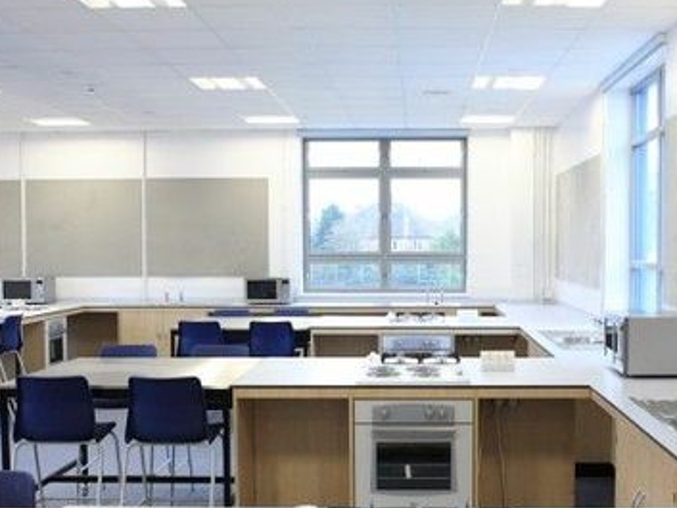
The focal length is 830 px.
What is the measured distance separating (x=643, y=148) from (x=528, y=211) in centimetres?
326

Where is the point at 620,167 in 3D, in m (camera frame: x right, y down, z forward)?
(2.49, -0.76, 7.19)

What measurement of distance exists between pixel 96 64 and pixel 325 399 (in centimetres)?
373

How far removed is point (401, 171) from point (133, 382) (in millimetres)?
6578

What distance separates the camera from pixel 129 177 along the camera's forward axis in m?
10.8

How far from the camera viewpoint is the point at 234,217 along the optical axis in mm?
10603

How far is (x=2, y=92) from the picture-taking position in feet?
26.8

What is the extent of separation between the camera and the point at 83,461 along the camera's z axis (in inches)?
212

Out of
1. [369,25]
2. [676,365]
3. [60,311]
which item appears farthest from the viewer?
[60,311]

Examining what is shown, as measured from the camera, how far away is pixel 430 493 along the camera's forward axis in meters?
4.28

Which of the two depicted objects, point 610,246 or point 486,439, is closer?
point 486,439

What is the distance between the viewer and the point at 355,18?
5359mm

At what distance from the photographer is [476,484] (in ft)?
14.3

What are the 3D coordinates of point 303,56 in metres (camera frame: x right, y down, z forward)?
(-0.25, -1.51, 6.49)

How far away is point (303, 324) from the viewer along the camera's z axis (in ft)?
25.6

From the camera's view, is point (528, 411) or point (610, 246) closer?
point (528, 411)

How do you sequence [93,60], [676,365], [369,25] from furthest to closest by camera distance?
1. [93,60]
2. [369,25]
3. [676,365]

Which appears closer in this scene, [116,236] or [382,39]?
[382,39]

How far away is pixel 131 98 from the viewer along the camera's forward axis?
8.46 metres

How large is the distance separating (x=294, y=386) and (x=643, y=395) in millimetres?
1738

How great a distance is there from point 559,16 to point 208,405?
3.21m

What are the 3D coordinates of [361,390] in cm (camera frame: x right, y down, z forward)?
(12, 71, 429)

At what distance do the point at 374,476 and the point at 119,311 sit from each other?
21.4ft
